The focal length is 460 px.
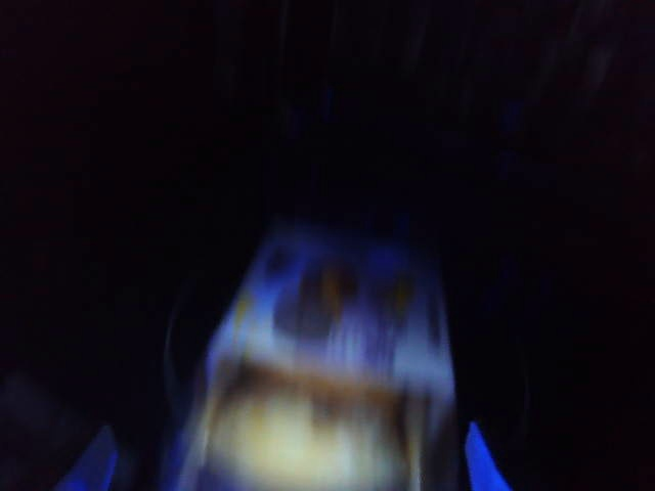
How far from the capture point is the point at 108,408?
17.6 centimetres

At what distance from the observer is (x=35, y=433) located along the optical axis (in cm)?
16.1

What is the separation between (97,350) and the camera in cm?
19.3

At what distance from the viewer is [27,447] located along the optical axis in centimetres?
15.7

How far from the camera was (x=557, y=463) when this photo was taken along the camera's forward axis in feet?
0.63

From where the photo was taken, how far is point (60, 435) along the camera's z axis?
0.535 feet

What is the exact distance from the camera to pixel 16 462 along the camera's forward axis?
0.15 meters
